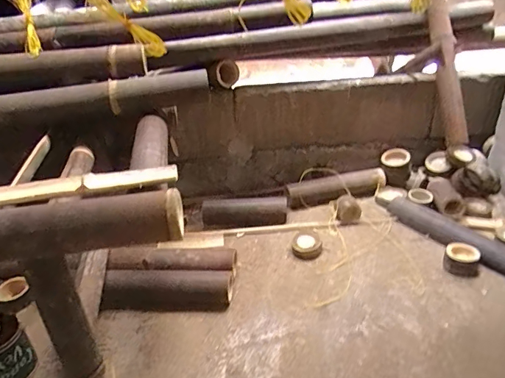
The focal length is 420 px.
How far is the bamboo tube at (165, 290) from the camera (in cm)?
100.7
